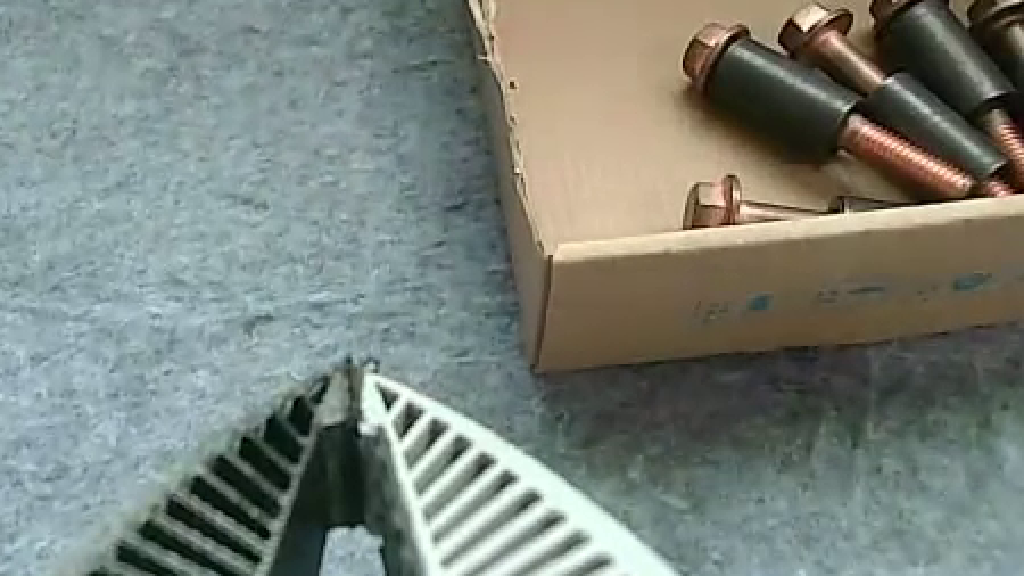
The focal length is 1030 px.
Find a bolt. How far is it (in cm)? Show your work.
Position in the image: (786, 99)
Endpoints: (806, 156), (846, 90)
Size in pixels = √((846 - 806)² + (156 - 90)²) = 77 px
Real size ≈ 1.8 cm
Distance = focal length × real size / size in pixels = 1030 × 1.8 / 77 = 24.1 cm
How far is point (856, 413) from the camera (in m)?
0.226
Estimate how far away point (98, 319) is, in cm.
25.0
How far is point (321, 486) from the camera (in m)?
0.119
